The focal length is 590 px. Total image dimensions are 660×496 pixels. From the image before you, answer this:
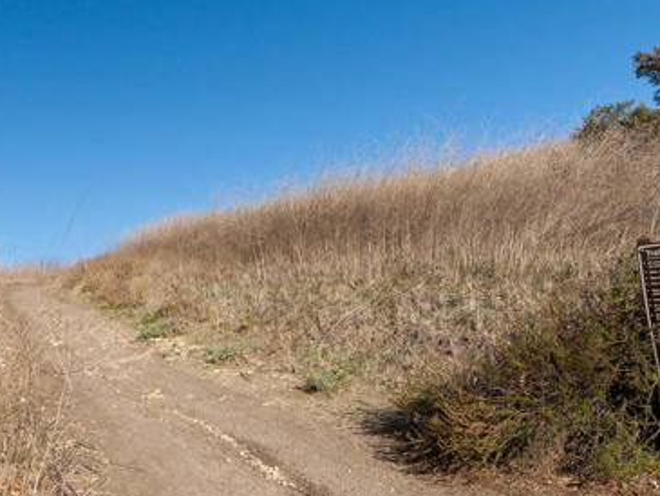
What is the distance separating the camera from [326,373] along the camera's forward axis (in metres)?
7.22

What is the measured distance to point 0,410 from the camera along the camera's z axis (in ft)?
13.2

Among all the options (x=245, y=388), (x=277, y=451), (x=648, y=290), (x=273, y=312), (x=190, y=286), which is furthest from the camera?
(x=190, y=286)

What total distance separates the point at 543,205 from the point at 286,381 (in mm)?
4798

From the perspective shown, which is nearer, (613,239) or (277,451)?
(277,451)

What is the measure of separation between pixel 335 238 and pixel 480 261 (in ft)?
10.3

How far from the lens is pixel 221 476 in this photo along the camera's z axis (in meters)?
4.37

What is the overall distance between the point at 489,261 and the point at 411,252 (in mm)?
1337

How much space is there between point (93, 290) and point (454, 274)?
1107 cm

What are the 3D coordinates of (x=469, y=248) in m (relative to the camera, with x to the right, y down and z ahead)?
(2.05, 0.04, 9.12)

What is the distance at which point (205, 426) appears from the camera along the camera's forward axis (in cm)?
558

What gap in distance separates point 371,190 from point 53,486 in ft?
28.2

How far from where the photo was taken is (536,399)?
14.2ft

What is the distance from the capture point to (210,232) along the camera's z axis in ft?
49.0

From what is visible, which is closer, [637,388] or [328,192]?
[637,388]

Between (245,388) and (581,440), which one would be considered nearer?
(581,440)

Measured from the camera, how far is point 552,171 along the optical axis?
9903mm

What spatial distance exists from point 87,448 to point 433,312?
474 centimetres

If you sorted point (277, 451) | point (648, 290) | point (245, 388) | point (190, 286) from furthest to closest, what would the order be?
point (190, 286), point (245, 388), point (277, 451), point (648, 290)

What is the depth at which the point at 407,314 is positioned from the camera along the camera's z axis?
26.3 feet

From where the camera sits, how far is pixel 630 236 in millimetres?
8013

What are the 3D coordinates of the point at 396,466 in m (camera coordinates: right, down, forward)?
(0.53, 1.78, 4.77)

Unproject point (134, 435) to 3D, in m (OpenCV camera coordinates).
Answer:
(-1.82, 1.74, 5.21)
